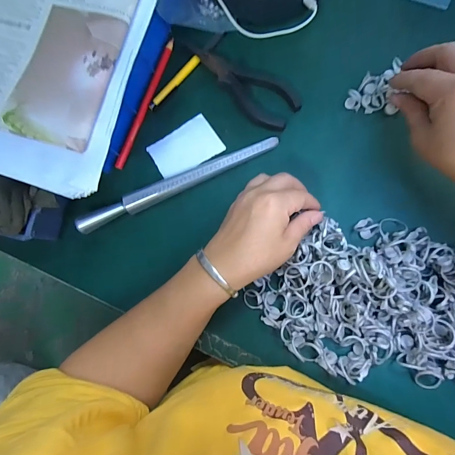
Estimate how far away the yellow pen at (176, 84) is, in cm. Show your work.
Edge pixels: (198, 57), (150, 109)
True span across the view ≈ 8.4 cm
Span in pixels = √((198 - 150)² + (109 - 57)²) = 71 px
Focal length ≈ 300 px
Distance = focal length · true span / span in pixels = 300 · 8.4 / 71 = 35.5 cm
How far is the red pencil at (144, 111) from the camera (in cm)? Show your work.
Edge pixels: (173, 39), (117, 169)
True span across the view ≈ 16.8 cm
Span in pixels = √((173 - 117)² + (169 - 39)²) = 142 px
Distance = focal length · true span / span in pixels = 300 · 16.8 / 142 = 35.5 cm
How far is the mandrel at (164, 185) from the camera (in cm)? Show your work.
Edge pixels: (77, 228), (278, 138)
True span across the view ≈ 24.6 cm
Span in pixels = √((278 - 77)² + (228 - 138)²) = 220 px
Distance = focal length · true span / span in pixels = 300 · 24.6 / 220 = 33.5 cm
